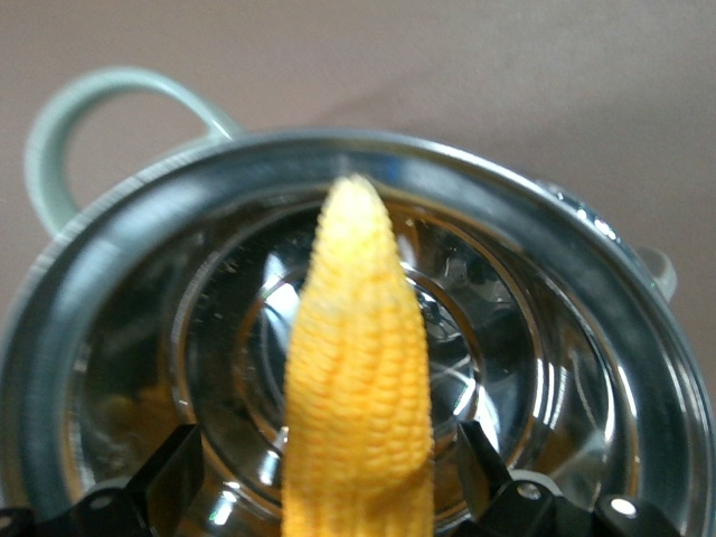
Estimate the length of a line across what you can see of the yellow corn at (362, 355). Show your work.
Real size ≈ 4.3 cm
Edges: (288, 355), (427, 355)
Apparent size = 427 − 288 = 139 px
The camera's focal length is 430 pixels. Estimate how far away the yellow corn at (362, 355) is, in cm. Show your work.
Distance = focal length × real size ÷ apparent size = 430 × 4.3 ÷ 139 = 13.3 cm
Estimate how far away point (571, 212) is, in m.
0.107
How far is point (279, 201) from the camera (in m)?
0.131
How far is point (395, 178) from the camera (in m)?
0.118
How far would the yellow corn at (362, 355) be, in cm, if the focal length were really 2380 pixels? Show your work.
Distance = focal length × real size ÷ apparent size = 2380 × 4.3 ÷ 139 = 73.6 cm
